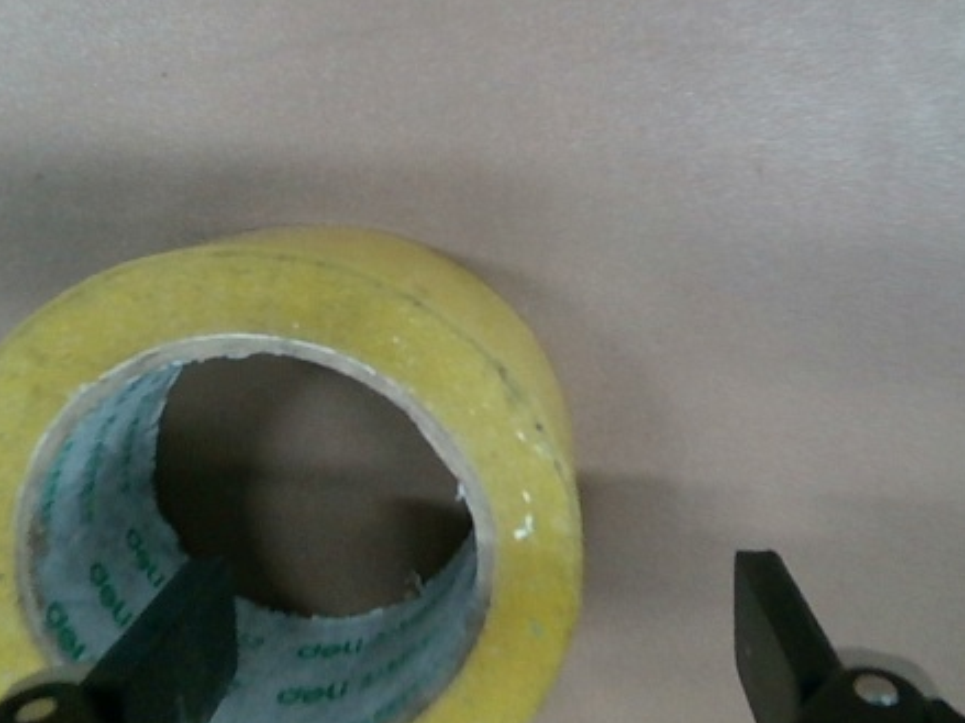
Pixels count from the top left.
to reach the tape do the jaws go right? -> No.
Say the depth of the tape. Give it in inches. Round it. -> 6 inches.
